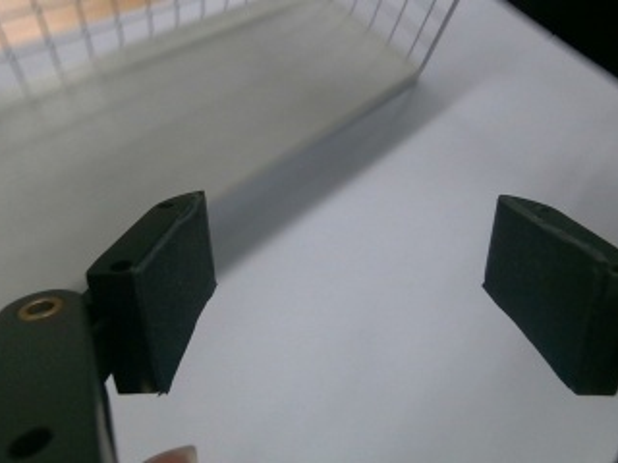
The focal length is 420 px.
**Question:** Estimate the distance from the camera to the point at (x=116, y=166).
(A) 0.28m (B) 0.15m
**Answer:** (A) 0.28m

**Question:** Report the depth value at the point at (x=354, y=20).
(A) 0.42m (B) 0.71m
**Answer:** (A) 0.42m

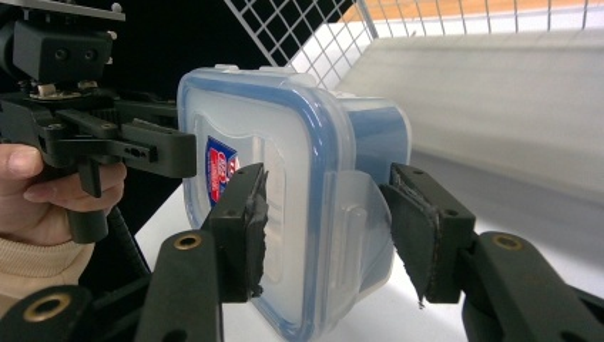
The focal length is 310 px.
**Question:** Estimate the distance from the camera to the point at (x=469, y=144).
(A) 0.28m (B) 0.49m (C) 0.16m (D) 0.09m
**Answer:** (A) 0.28m

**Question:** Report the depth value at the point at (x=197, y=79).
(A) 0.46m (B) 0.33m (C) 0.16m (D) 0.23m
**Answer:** (C) 0.16m

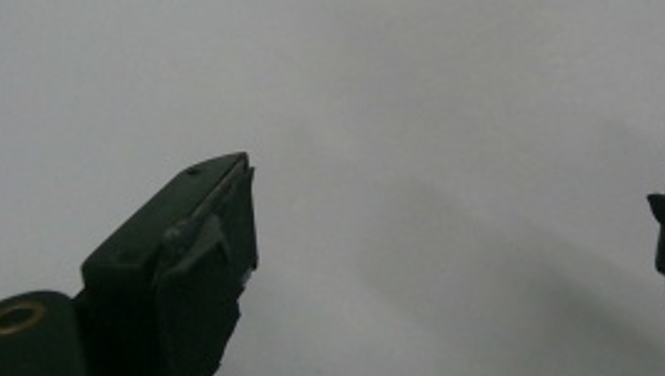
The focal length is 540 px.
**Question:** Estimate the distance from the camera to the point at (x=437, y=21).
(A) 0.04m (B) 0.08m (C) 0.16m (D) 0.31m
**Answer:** (C) 0.16m

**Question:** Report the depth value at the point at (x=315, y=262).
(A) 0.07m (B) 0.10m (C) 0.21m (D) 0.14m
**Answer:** (D) 0.14m

